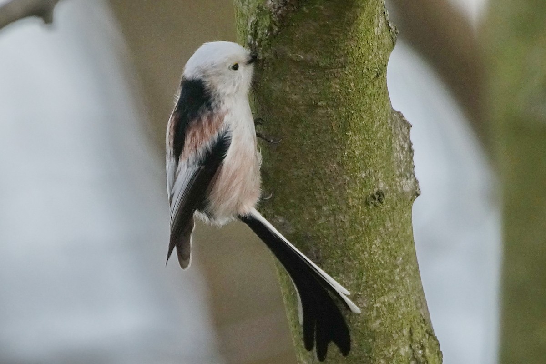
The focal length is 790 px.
Input: Planning a pinch grasp on the long-tailed tit @ [236, 181]: how wide is it?
Output: 1.4 inches.
